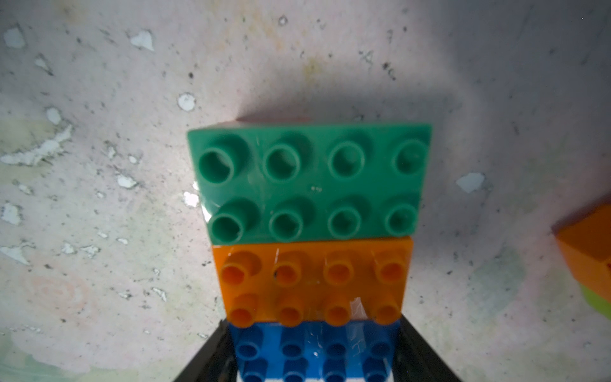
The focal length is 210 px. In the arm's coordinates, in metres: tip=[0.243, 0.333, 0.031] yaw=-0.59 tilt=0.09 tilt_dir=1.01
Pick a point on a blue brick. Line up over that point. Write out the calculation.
Blue brick: pixel (314, 350)
Going straight down, the gripper lands at: (309, 319)
Error right in the picture ~ 0.002 m
Error up in the picture ~ -0.001 m
Picture right, in the arm's axes = (cos(yaw), sin(yaw)) = (cos(-0.59), sin(-0.59)) = (0.831, -0.556)
Picture up, in the arm's axes = (-sin(yaw), cos(yaw)) = (0.556, 0.831)
Move = error right * picture right + error up * picture up = 0.002 * (0.831, -0.556) + (-0.001) * (0.556, 0.831) = (0.001, -0.002) m
Target = tip + move = (0.243, 0.333) + (0.001, -0.002) = (0.244, 0.331) m
Distance to move = sqrt(0.001**2 + (-0.002)**2) = 0.002 m
Lined up before moving (within 0.02 m)? 0.002 < 0.02, so yes
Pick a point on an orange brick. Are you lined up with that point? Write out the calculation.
Orange brick: pixel (312, 281)
Going straight down, the gripper lands at: (309, 319)
Error right in the picture ~ 0.001 m
Error up in the picture ~ 0.031 m
Picture right, in the arm's axes = (cos(yaw), sin(yaw)) = (cos(-0.59), sin(-0.59)) = (0.831, -0.556)
Picture up, in the arm's axes = (-sin(yaw), cos(yaw)) = (0.556, 0.831)
Move = error right * picture right + error up * picture up = 0.001 * (0.831, -0.556) + 0.031 * (0.556, 0.831) = (0.018, 0.025) m
Target = tip + move = (0.243, 0.333) + (0.018, 0.025) = (0.261, 0.358) m
Distance to move = sqrt(0.018**2 + 0.025**2) = 0.031 m
Lined up (within 0.02 m)? 0.031 >= 0.02, so no
